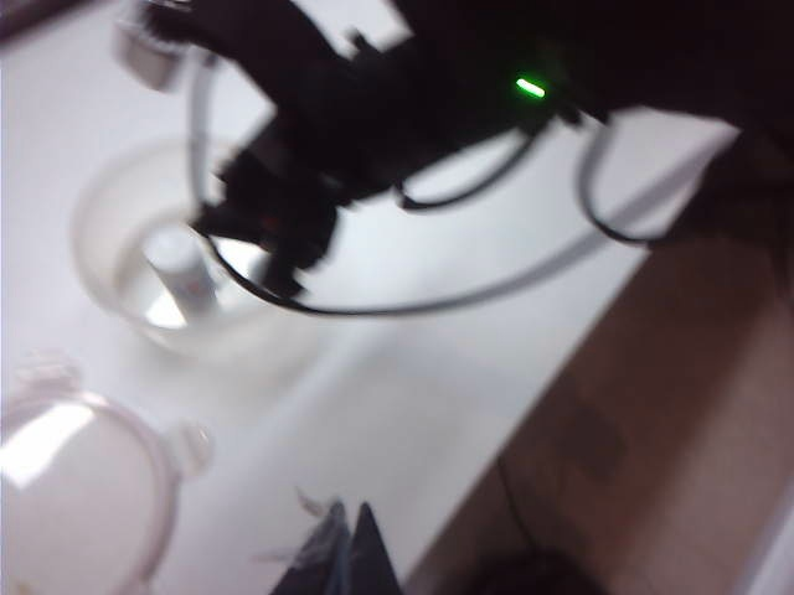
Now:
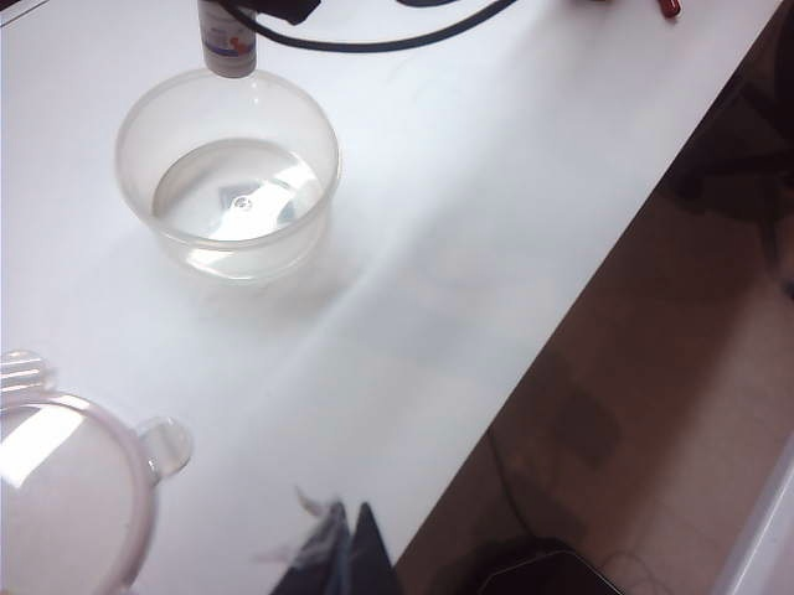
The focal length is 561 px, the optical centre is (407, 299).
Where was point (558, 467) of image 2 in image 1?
[563, 480]
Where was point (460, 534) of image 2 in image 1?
[463, 543]
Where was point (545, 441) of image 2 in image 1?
[550, 453]
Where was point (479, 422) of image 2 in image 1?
[498, 432]
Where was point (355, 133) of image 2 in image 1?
hidden
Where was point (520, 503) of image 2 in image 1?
[524, 514]
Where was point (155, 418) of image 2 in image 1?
[177, 418]
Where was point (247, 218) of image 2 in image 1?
hidden
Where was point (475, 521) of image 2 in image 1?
[479, 530]
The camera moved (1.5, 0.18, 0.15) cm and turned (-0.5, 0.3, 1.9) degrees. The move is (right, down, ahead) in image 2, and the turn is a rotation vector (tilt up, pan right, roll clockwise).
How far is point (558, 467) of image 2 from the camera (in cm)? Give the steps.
In image 1: (563, 480)
Lens distortion: small
With the camera's turn undone = (563, 480) rotated by (0.5, -0.3, -1.9) degrees = (565, 469)
Parallax in x = 565 - 558 = 7 px, too small to triangulate
Estimated depth: about 118.4 cm
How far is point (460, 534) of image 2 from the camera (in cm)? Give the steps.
In image 1: (463, 543)
Lens distortion: small
With the camera's turn undone = (463, 543) rotated by (0.5, -0.3, -1.9) degrees = (468, 535)
Parallax in x = 468 - 460 = 8 px, too small to triangulate
Estimated depth: about 110.3 cm
